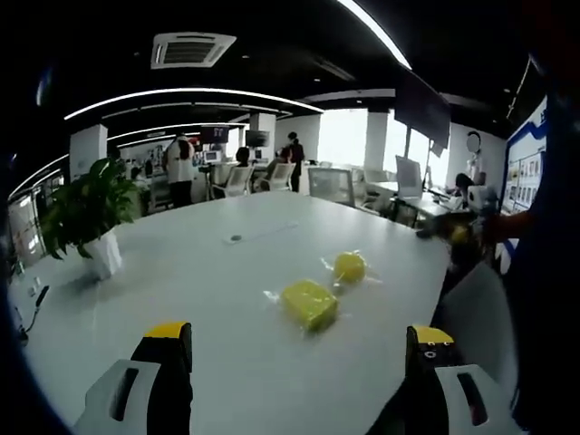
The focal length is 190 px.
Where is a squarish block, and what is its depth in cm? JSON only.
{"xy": [309, 302], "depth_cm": 32.3}
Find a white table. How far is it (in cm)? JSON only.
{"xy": [181, 272], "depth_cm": 42.0}
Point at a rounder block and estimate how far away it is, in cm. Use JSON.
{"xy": [350, 266], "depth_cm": 43.8}
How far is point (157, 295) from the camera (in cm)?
32.8
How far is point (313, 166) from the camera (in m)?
4.32
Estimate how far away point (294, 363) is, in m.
0.25
